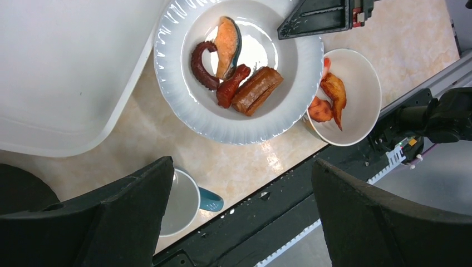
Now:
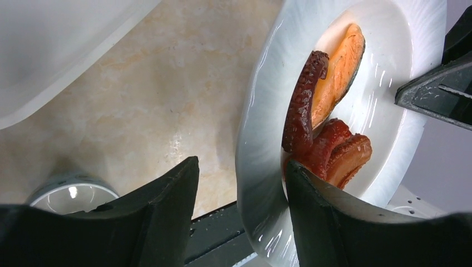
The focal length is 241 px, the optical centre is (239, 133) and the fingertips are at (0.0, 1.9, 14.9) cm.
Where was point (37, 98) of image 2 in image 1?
[111, 117]
